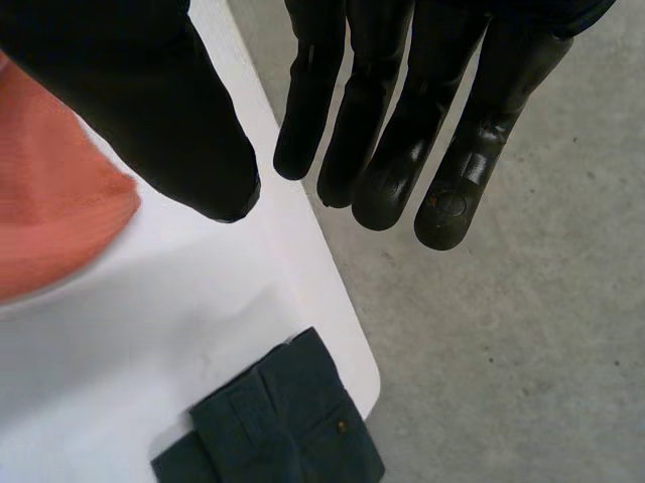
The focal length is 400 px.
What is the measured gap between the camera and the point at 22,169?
0.343 meters

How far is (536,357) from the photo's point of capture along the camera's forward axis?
0.652m

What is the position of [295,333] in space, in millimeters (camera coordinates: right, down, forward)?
(-34, 142, 589)

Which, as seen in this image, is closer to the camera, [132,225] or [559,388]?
[132,225]

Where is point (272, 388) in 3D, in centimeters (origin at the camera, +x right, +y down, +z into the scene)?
(-4.9, 15.8, 41.5)

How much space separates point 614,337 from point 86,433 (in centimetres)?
69.6

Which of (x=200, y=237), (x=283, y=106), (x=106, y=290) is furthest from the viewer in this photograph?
(x=283, y=106)

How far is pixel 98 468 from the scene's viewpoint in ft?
1.026

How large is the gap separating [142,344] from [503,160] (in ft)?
1.857

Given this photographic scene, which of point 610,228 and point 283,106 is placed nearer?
point 610,228

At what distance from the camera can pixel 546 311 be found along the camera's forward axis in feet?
2.077

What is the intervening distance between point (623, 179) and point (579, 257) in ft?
0.409

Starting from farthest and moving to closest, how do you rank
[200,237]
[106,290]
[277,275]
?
[277,275] > [200,237] > [106,290]

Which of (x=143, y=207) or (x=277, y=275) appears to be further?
(x=277, y=275)

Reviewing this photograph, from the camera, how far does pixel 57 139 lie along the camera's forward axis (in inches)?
14.86

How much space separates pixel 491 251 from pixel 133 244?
0.536 m

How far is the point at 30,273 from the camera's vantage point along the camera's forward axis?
12.60 inches

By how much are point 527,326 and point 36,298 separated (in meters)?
0.668

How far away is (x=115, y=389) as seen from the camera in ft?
1.128

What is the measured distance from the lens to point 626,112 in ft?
1.789

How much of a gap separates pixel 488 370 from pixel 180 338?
534 millimetres

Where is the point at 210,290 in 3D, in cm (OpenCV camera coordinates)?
(-13.0, 6.3, 47.5)

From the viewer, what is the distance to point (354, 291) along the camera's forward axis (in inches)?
30.66
